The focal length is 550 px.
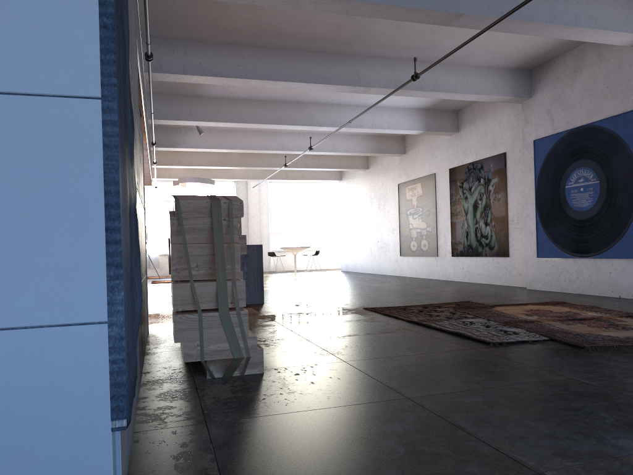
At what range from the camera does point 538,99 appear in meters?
9.72

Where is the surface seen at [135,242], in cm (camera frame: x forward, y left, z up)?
(228, 85, 3)

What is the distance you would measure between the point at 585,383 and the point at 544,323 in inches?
90.6

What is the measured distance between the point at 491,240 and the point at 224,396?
9269mm

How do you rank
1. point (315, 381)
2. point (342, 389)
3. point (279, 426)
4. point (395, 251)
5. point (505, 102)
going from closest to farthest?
point (279, 426), point (342, 389), point (315, 381), point (505, 102), point (395, 251)

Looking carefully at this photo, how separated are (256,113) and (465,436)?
32.2ft

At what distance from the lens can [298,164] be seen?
17489mm

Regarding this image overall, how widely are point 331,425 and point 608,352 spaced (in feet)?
8.41

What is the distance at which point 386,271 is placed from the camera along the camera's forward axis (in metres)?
17.0

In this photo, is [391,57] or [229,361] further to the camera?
[391,57]

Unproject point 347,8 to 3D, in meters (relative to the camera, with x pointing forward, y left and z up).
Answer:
(5.97, -0.08, 2.63)

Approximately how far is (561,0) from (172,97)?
23.8 feet

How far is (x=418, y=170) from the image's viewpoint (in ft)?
48.4

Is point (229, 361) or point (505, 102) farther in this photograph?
point (505, 102)

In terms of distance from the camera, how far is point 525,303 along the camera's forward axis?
7.61 m

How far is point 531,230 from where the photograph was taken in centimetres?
998

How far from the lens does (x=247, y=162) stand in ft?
55.7

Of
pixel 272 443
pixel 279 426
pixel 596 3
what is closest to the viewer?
pixel 272 443

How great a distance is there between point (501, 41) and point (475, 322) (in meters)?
4.90

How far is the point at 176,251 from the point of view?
3.69 meters

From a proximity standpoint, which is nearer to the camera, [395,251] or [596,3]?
[596,3]

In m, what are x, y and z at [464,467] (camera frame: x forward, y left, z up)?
(2.08, -0.48, -0.83)

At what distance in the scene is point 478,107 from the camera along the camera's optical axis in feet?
39.1
